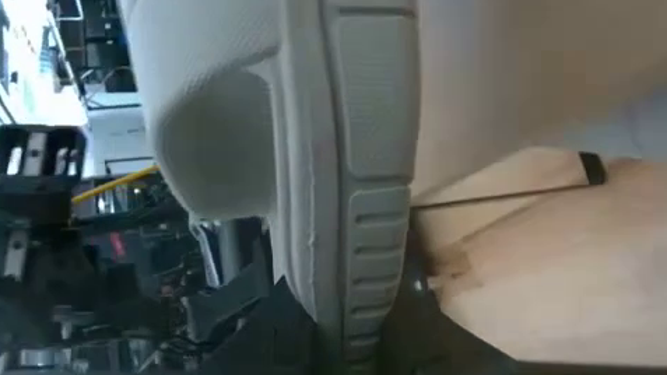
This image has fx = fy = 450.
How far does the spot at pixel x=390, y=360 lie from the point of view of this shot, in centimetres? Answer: Around 7.4 cm
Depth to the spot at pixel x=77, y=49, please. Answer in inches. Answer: Around 169.0 in
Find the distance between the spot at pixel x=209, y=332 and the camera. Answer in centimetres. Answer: Around 60.7 cm
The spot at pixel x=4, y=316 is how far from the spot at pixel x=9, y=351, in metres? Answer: Around 0.022 m
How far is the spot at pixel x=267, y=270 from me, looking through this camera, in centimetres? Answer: Around 46.2 cm
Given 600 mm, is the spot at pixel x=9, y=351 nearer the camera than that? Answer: Yes
